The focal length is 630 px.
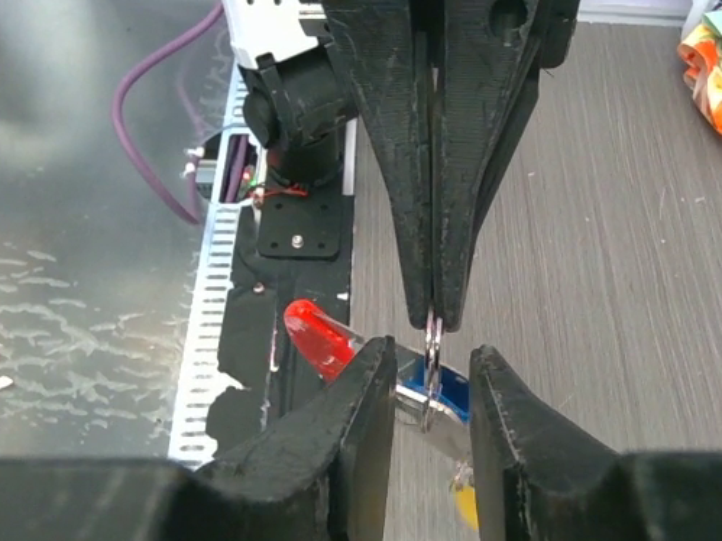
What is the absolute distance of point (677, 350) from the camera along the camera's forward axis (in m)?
0.499

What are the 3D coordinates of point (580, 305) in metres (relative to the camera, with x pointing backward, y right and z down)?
(-0.522, 0.190, 0.031)

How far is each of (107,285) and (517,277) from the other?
34.3 cm

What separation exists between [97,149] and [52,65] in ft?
0.403

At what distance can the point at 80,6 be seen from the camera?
0.706m

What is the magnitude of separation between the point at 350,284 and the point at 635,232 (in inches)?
10.52

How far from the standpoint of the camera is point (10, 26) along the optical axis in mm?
692

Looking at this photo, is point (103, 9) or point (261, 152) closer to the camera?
point (261, 152)

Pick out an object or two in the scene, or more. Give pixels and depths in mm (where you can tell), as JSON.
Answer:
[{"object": "blue key", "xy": [437, 385], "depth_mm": 163}, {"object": "yellow key", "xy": [465, 504]}]

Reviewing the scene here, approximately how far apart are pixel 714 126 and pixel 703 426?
0.304 metres

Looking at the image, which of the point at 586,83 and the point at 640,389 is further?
the point at 586,83

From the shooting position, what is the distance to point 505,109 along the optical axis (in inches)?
5.23

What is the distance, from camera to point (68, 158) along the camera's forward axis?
0.608 metres

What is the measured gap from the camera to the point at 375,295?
0.533 meters

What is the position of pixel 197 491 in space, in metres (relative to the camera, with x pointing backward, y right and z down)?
(-0.043, -0.011, 0.015)

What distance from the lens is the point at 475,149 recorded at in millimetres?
135

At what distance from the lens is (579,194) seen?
22.70 inches

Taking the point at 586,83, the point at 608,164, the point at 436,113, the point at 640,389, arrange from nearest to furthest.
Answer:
the point at 436,113 → the point at 640,389 → the point at 608,164 → the point at 586,83
